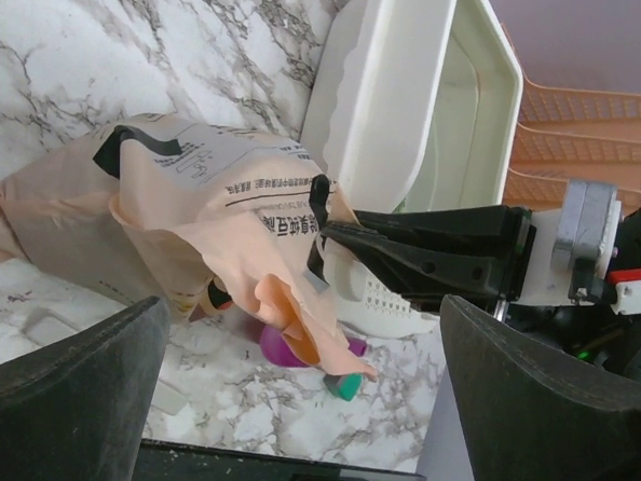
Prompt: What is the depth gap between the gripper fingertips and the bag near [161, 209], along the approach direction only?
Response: 6.6 cm

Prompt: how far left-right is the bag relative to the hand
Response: 6.6 cm left

